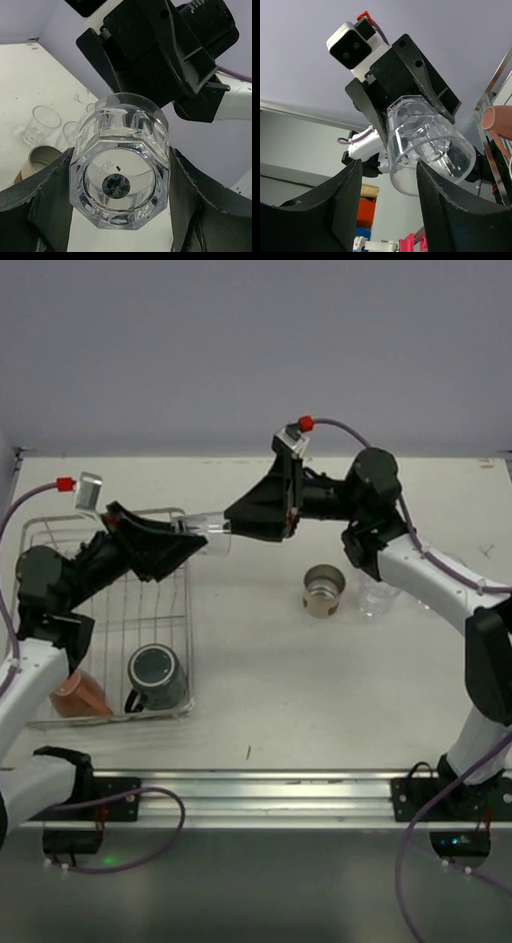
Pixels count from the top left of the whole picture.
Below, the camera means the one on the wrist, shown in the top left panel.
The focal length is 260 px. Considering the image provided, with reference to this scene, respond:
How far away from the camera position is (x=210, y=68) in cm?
21.2

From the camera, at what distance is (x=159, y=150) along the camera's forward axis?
122 mm

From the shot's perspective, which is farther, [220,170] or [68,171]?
[220,170]

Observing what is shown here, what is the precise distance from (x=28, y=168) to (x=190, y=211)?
37.2 centimetres

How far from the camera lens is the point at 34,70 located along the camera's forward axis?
2.487ft

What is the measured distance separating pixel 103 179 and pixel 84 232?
1.329ft

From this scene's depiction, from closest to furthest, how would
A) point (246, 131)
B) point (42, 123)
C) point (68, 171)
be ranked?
1. point (68, 171)
2. point (42, 123)
3. point (246, 131)

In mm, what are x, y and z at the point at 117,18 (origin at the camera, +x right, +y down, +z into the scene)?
(-8, -97, 227)

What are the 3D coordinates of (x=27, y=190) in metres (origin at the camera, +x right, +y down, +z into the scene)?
(-0.033, 0.022, 0.086)

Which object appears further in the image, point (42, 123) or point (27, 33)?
point (27, 33)

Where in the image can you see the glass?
(119, 176)

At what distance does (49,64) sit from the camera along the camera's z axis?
2.729 ft

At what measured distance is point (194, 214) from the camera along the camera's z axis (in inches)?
3.16

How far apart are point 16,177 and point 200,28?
1.265 ft

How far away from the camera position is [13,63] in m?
0.716

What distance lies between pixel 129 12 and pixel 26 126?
0.407 meters

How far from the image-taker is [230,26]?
0.281 metres

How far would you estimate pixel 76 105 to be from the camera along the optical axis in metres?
0.764
